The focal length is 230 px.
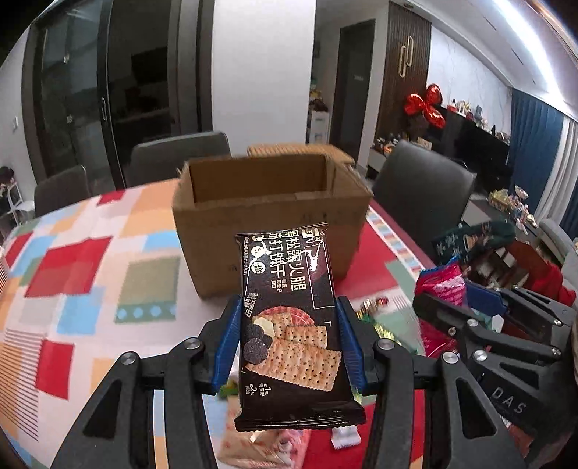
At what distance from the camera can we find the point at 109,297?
276 millimetres

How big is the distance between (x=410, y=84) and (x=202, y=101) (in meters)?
2.301

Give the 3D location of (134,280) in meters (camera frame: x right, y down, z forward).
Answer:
(-0.261, 0.075, 0.312)

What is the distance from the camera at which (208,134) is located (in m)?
0.707

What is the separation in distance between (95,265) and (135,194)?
0.294 m

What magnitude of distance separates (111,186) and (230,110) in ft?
3.530

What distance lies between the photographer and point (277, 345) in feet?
0.336

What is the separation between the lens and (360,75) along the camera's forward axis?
239.2 cm

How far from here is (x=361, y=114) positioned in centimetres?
262.1

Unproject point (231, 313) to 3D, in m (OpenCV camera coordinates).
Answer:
(-0.026, 0.036, 0.097)

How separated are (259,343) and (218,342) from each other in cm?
3.3

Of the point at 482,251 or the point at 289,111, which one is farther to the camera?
the point at 289,111

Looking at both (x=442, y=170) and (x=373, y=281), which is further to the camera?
(x=442, y=170)

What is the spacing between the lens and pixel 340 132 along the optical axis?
3348 mm

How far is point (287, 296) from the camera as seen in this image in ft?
0.396

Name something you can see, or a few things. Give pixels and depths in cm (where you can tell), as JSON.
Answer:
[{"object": "red packet", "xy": [442, 288], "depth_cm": 14.1}, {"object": "open cardboard box", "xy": [269, 222], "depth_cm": 24.7}, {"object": "black cracker packet", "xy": [289, 325], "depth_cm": 10.9}, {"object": "colourful patchwork cloth", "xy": [84, 273]}]

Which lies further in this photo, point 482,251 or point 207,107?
point 207,107

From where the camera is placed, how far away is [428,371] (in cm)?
5.9
